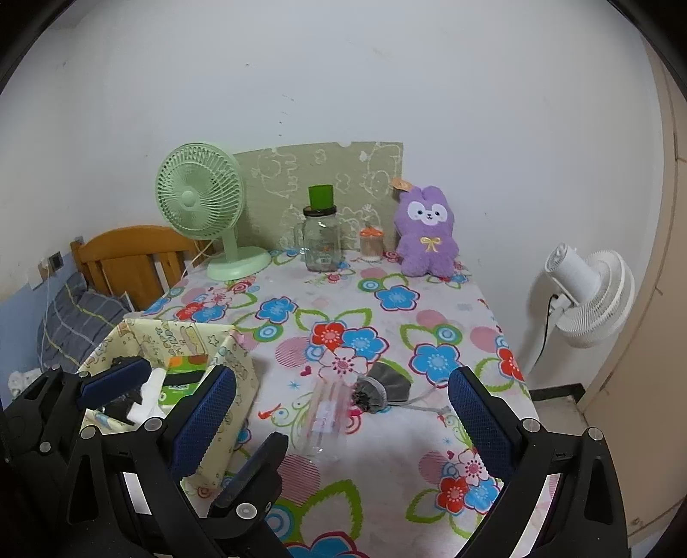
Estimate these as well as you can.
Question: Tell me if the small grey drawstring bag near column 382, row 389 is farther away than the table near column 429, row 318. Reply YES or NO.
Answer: NO

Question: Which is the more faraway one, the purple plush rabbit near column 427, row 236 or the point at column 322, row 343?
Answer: I'd go with the purple plush rabbit near column 427, row 236.

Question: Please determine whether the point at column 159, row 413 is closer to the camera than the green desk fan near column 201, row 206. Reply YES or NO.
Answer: YES

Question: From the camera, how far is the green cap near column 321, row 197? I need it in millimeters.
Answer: Close to 510 mm.

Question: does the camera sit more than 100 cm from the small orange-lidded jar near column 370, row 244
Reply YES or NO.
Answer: NO

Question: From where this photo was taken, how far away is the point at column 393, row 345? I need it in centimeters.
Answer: 37.1 cm.

